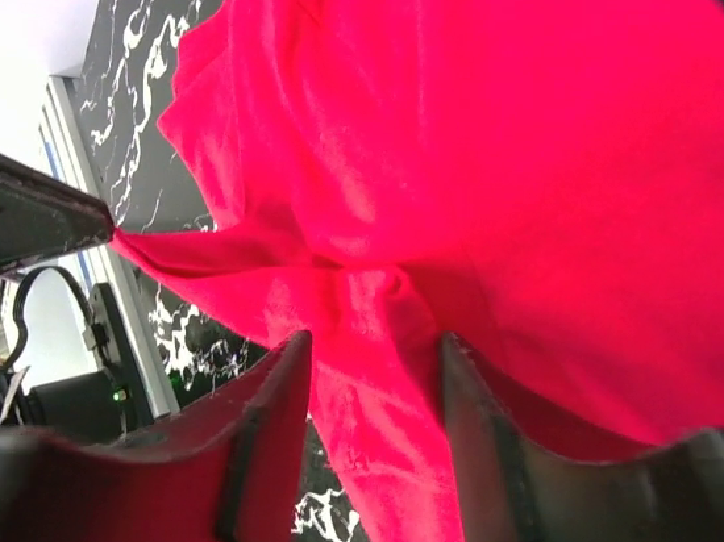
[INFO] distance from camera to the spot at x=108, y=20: 0.37 metres
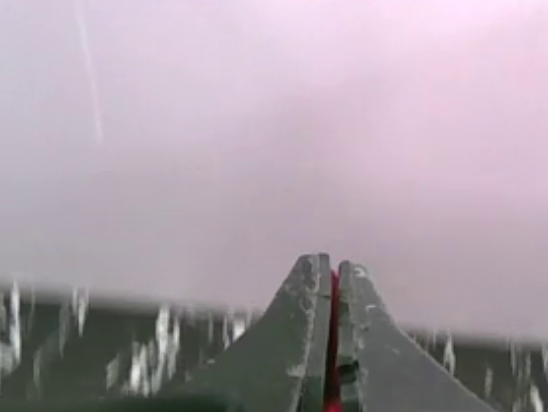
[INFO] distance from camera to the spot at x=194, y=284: 0.83 metres
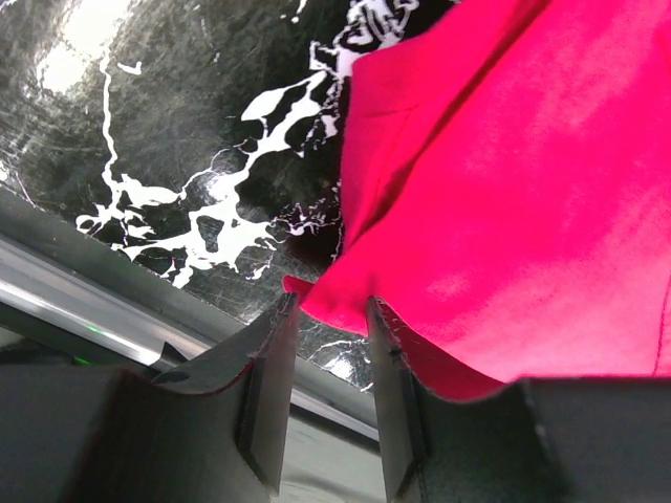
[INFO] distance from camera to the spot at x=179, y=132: 0.14 metres
